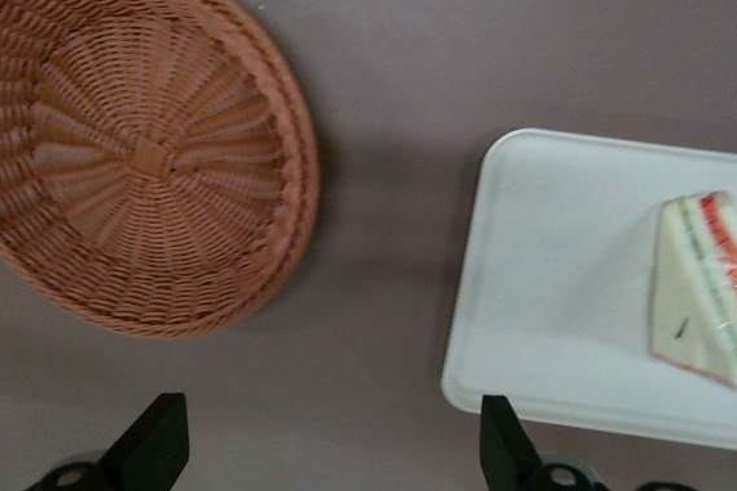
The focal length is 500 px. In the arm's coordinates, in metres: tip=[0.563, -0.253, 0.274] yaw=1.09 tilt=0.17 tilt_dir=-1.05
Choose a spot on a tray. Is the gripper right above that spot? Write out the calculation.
Tray: at (552, 260)
Going straight down, the gripper lands at: (388, 204)
Gap right in the image ≈ 0.139 m
Gap up in the image ≈ -0.047 m
Image right, in the arm's axes = (cos(yaw), sin(yaw)) = (cos(1.09), sin(1.09)) = (0.462, 0.887)
Image up, in the arm's axes = (-sin(yaw), cos(yaw)) = (-0.887, 0.462)
Move = gap right × image right + gap up × image up = 0.139 × (0.462, 0.887) + (-0.047) × (-0.887, 0.462) = (0.106, 0.102) m
Goal = tip + move = (0.563, -0.253) + (0.106, 0.102) = (0.669, -0.151) m
Distance to move = √(0.106² + 0.102²) = 0.147 m
Lined up (within 0.02 m)? 0.147 ≥ 0.02, so no
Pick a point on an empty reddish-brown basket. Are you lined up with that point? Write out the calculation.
Empty reddish-brown basket: at (127, 143)
Going straight down, the gripper lands at: (388, 204)
Gap right in the image ≈ -0.215 m
Gap up in the image ≈ 0.054 m
Image right, in the arm's axes = (cos(yaw), sin(yaw)) = (cos(1.09), sin(1.09)) = (0.462, 0.887)
Image up, in the arm's axes = (-sin(yaw), cos(yaw)) = (-0.887, 0.462)
Move = gap right × image right + gap up × image up = -0.215 × (0.462, 0.887) + 0.054 × (-0.887, 0.462) = (-0.147, -0.166) m
Goal = tip + move = (0.563, -0.253) + (-0.147, -0.166) = (0.416, -0.419) m
Distance to move = √((-0.147)² + (-0.166)²) = 0.222 m
Lined up (within 0.02 m)? 0.222 ≥ 0.02, so no
